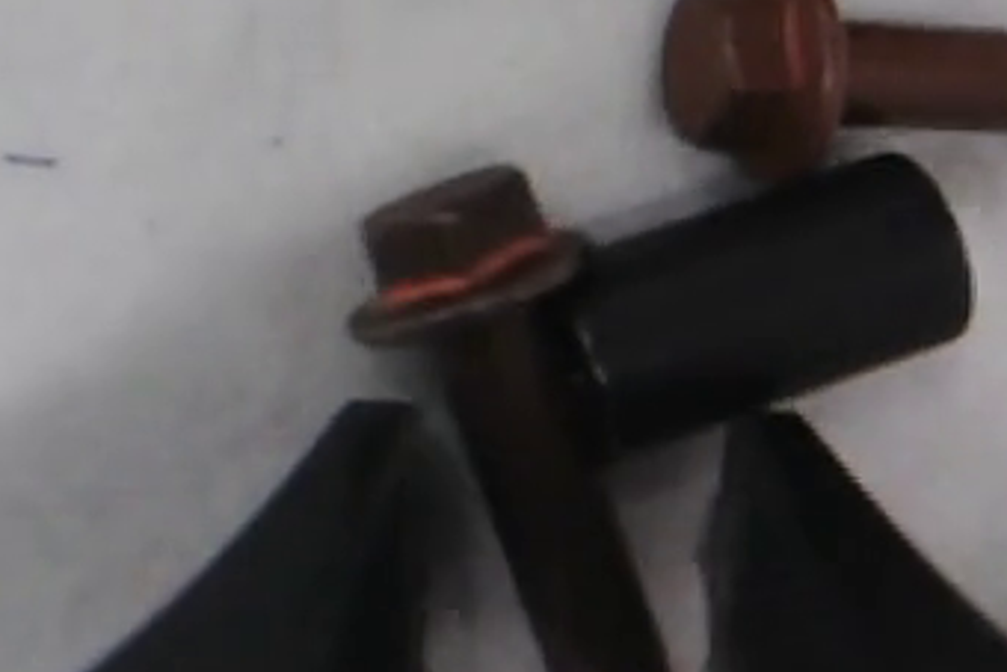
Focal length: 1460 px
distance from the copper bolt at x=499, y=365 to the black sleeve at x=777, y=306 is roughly 23mm
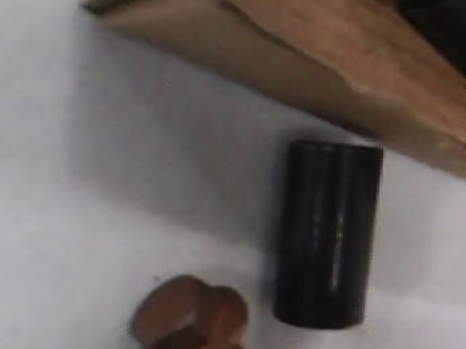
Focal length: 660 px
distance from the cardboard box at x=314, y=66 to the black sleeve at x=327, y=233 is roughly 38mm
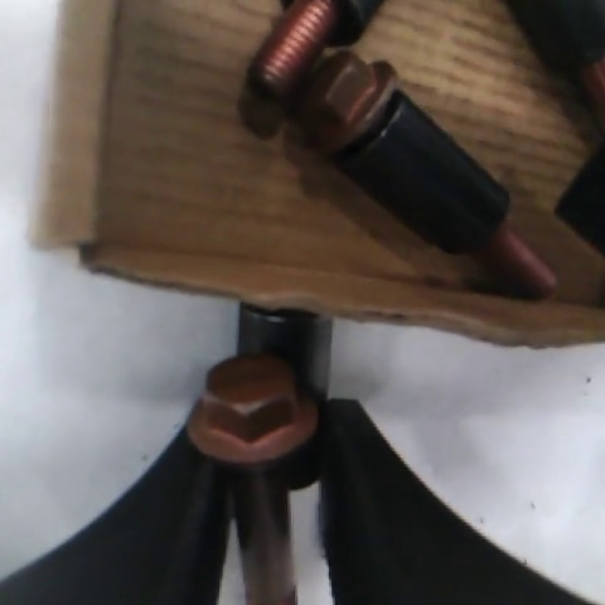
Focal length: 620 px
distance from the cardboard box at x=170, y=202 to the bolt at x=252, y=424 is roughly 42mm
